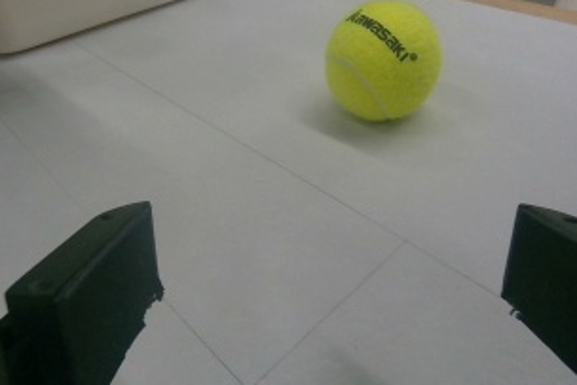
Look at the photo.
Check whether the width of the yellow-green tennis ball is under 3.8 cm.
No
